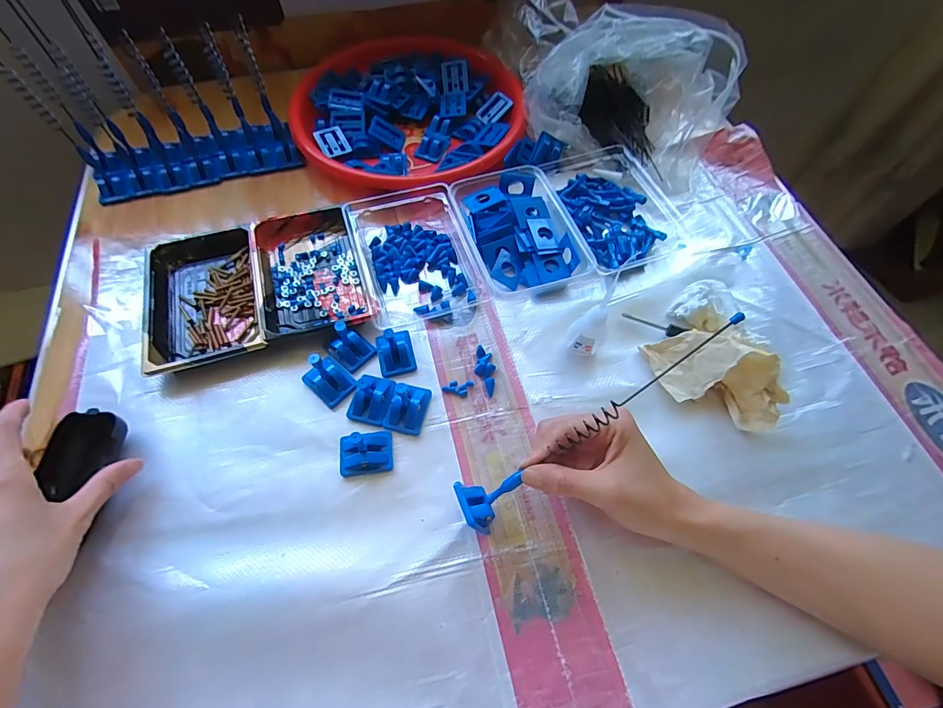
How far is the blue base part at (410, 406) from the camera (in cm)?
37.7
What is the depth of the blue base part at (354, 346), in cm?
39.1
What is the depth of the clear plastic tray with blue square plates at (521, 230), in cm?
46.0
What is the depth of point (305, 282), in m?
0.431
